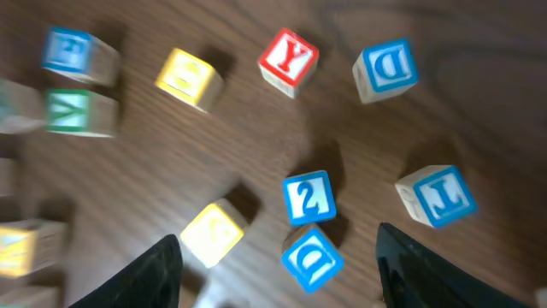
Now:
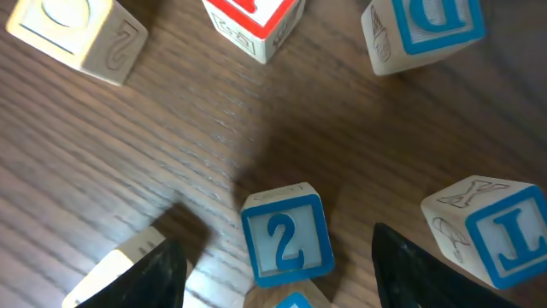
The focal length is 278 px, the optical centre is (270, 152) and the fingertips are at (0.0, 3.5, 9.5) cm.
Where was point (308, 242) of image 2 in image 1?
[320, 199]
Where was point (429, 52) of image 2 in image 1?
[388, 90]
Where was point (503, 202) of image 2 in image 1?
[435, 175]
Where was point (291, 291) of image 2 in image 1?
[312, 227]
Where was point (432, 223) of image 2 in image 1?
[401, 195]
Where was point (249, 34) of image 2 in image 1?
[285, 83]
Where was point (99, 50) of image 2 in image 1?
[203, 94]
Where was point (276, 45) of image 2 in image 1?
[300, 88]
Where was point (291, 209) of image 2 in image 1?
[311, 179]
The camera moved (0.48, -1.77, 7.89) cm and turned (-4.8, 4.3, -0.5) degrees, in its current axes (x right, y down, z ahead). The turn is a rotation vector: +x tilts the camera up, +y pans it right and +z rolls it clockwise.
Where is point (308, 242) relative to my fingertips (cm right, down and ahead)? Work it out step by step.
In image 1: (320, 199)
Lens distortion: small
With the camera's turn undone = (320, 199) rotated by (4.8, -4.3, 0.5) degrees = (298, 175)
Disparity in y = 175 - 242 = -67 px
Pixels from centre = 175 - 152 = 23 px
Depth = (focal length * move down - pixels from centre * move ahead) / disparity = (278 * (-1.77) - 23 * 7.89) / (-67) = (-492.06 - 181.47) / (-67) = -673.53 / (-67) = 10.1 cm
Right of the camera = (x - centre x) * depth / focal length = (308 - 270) * 10.1 / 278 = 1.4 cm
Down from the camera = (y - centre y) * depth / focal length = (242 - 152) * 10.1 / 278 = 3.3 cm
Offset = (right, down, depth) - fingertips = (1.4, 3.3, 10.1) - (0.0, 3.5, 9.5) = (1.4, -0.2, 0.6) cm
Is that point where the fingertips would close? maybe
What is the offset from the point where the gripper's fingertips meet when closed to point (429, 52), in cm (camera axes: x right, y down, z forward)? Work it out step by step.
In image 1: (388, 90)
Lens distortion: small
With the camera's turn undone = (388, 90) rotated by (4.8, -4.3, 0.5) degrees = (367, 68)
Disparity in x = 367 - 429 = -62 px
Pixels from centre = 367 - 270 = 97 px
Depth = (focal length * move right - pixels from centre * move ahead) / disparity = (278 * 0.48 - 97 * 7.89) / (-62) = (133.44 - 765.33) / (-62) = -631.89 / (-62) = 10.2 cm
Right of the camera = (x - centre x) * depth / focal length = (429 - 270) * 10.2 / 278 = 5.8 cm
Down from the camera = (y - centre y) * depth / focal length = (52 - 152) * 10.2 / 278 = -3.7 cm
Offset = (right, down, depth) - fingertips = (5.8, -3.7, 10.2) - (0.0, 3.5, 9.5) = (5.8, -7.2, 0.7) cm
Is that point where the fingertips would close? no
